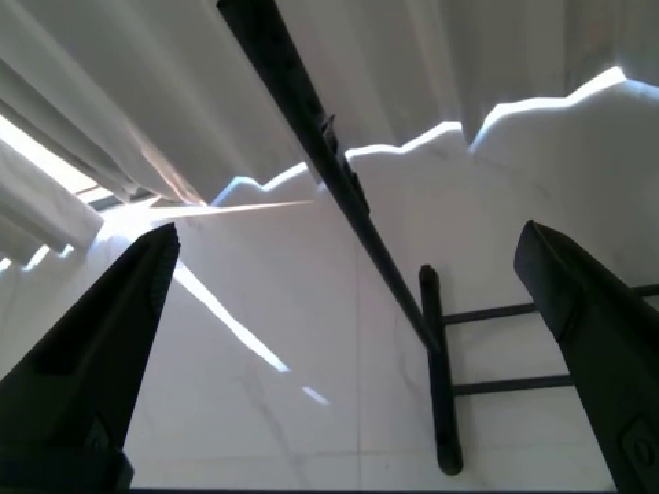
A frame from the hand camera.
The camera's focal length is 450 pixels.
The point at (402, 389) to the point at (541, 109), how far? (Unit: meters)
0.771 m
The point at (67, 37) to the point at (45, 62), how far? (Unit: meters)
0.129 m
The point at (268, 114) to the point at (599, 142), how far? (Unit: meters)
0.780 m
